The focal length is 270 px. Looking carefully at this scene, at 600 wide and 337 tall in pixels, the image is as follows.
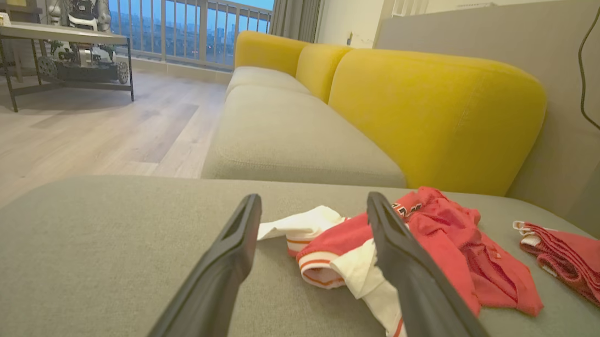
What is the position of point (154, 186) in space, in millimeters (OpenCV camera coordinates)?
(-225, 28, 424)

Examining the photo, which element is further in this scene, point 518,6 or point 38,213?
point 518,6

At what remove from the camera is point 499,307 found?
28.4 cm

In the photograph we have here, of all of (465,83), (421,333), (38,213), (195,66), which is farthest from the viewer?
(195,66)

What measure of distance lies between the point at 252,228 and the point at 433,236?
12.10 inches

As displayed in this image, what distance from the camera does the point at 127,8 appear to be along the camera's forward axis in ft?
10.879

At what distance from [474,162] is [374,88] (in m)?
0.545

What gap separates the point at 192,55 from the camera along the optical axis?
3.643m

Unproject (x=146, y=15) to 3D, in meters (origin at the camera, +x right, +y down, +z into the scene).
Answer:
(-1.890, -1.887, 3.381)

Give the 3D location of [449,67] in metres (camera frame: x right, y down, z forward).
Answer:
(0.427, -0.291, 0.754)

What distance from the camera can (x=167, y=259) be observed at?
0.924ft

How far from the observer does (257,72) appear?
2288mm

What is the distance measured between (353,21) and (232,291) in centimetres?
255.8

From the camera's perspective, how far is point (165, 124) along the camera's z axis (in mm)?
1784

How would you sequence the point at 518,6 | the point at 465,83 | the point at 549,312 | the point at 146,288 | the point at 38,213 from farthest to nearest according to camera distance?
the point at 518,6
the point at 465,83
the point at 38,213
the point at 549,312
the point at 146,288

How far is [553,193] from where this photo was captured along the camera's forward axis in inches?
27.12

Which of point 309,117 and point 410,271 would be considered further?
point 309,117

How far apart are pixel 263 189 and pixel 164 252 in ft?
0.661

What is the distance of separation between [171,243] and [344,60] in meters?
1.475

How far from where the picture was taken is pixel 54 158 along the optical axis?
1.162 metres

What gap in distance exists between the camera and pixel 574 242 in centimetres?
35.6

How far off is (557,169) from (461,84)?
14.15 inches

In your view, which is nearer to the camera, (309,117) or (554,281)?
(554,281)
